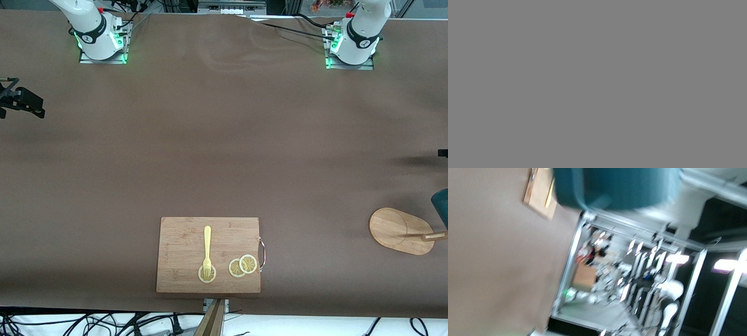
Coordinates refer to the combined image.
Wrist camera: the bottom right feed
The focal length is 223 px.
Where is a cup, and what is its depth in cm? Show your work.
Pixel: (617, 172)
Opposite edges: (554, 174), (679, 174)
Span in pixels = 679 - 554 = 125 px
Physical span ~ 8.4 cm
Depth = focal length * physical span / span in pixels = 223 * 8.4 / 125 = 15.0 cm
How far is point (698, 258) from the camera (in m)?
1.85
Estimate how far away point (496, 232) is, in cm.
52.5
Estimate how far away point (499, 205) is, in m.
0.50
